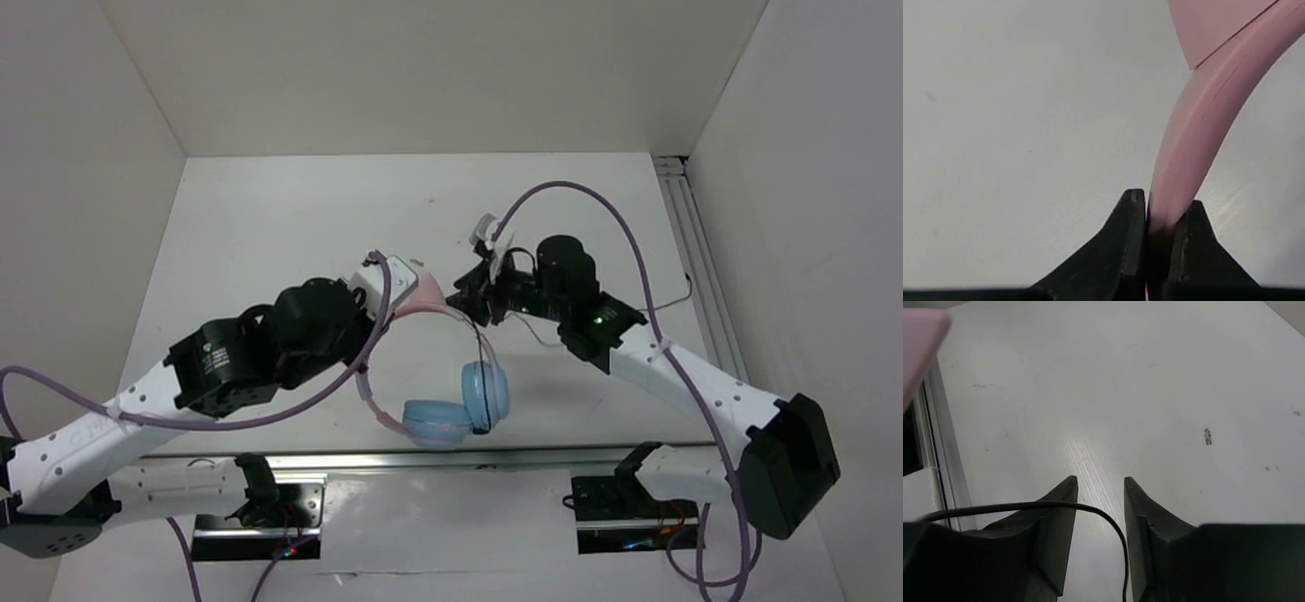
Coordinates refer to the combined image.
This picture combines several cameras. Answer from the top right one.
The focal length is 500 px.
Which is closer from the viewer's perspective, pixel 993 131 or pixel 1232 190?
pixel 1232 190

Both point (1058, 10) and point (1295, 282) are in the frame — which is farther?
point (1058, 10)

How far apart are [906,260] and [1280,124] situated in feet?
1.213

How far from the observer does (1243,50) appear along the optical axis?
110mm

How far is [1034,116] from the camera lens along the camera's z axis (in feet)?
1.584

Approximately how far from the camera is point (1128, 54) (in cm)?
46.1

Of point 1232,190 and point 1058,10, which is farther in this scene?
point 1058,10

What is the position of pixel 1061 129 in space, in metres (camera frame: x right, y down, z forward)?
(-0.037, -0.019, 0.473)

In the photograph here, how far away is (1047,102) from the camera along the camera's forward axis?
0.481 meters

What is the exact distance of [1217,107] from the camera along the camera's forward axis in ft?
0.377

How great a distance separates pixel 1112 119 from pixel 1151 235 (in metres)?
0.338

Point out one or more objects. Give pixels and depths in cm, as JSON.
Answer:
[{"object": "pink headband", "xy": [1212, 95], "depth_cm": 11.4}]

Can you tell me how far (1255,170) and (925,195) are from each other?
1.027ft

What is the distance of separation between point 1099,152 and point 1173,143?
0.337 m

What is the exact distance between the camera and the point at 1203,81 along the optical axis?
0.117 m

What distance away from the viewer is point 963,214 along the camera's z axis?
1.620 feet

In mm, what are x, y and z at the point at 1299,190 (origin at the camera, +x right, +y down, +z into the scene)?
(161, 33, 396)

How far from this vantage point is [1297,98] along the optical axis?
405 mm
